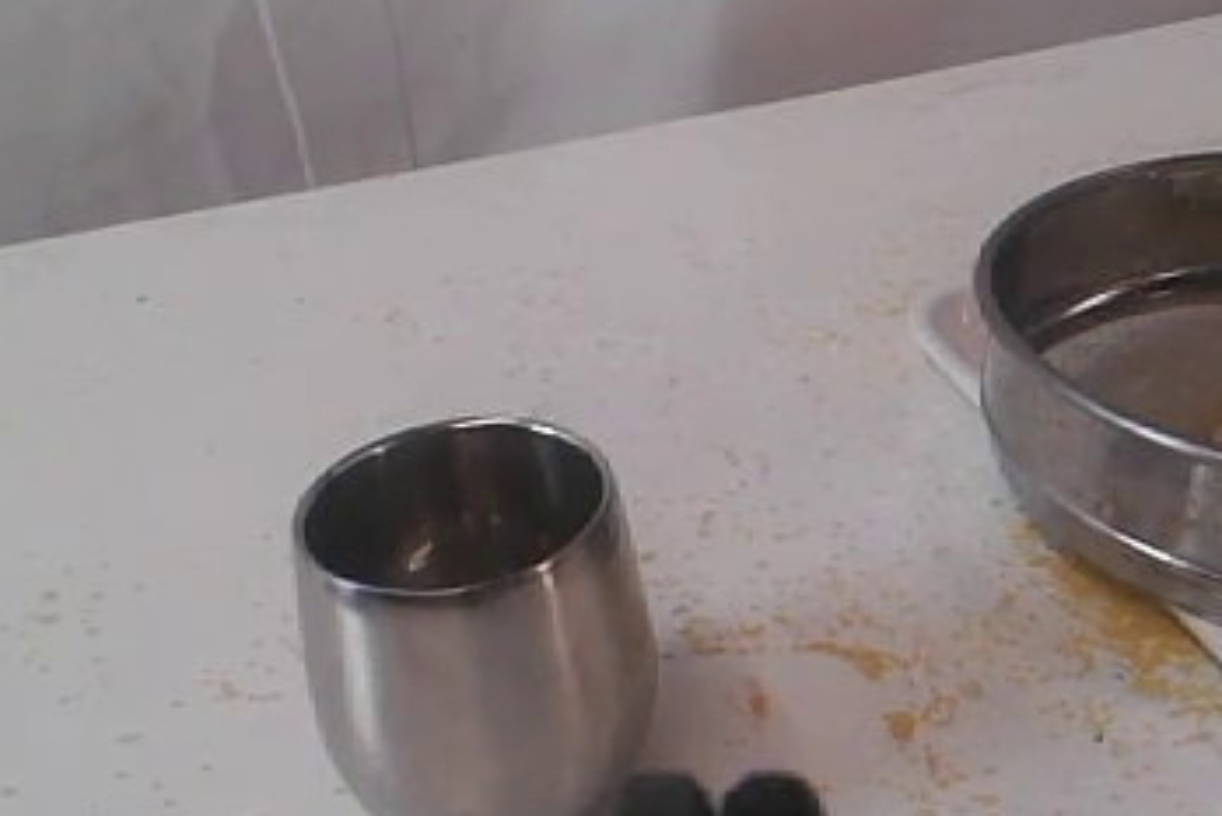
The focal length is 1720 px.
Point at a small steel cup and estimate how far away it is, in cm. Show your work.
Position in the image: (474, 621)
Edges: (310, 669), (643, 602)
Apparent span = √((643 − 310)² + (669 − 602)²) = 340 px
True span ≈ 6.9 cm
Distance from the camera = focal length × true span ÷ apparent span = 1720 × 6.9 ÷ 340 = 34.9 cm
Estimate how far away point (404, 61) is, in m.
0.772
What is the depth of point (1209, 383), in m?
0.515
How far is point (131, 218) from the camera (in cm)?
77.8
